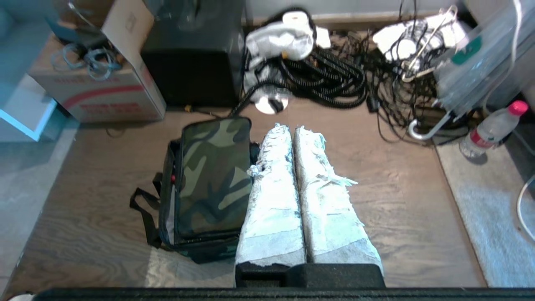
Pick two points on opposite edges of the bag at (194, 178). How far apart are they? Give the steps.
Real span ≈ 31.5 cm
Edges: (176, 251), (210, 120)
Span in pixels = √((210 - 176)² + (251 - 120)²) = 135 px
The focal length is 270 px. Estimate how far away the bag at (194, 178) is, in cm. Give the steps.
Depth = focal length · real span / span in pixels = 270 · 31.5 / 135 = 63.0 cm
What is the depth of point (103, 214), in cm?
74.1
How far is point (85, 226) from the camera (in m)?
0.725
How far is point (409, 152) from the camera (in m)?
0.790
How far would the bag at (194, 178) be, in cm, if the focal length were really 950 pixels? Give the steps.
Depth = focal length · real span / span in pixels = 950 · 31.5 / 135 = 221.7 cm
